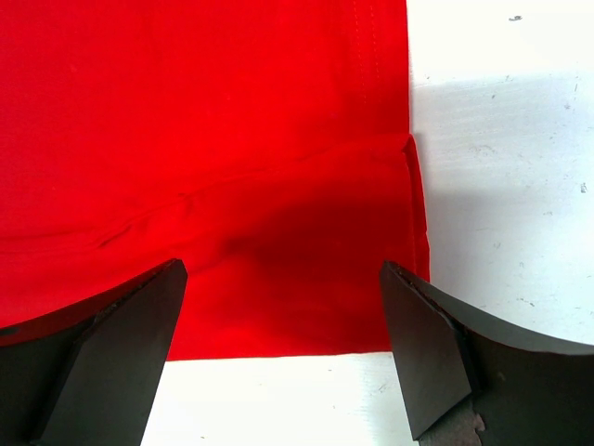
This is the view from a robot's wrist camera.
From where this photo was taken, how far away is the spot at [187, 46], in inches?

I'd estimate 6.2 in.

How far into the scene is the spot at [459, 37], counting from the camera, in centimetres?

Around 13.6 cm.

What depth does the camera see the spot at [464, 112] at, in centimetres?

Maybe 14.7 cm.

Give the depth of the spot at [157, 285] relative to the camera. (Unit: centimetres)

12.0 cm.

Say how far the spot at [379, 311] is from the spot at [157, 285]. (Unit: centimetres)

Around 12.0 cm.

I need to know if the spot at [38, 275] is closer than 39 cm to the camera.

Yes

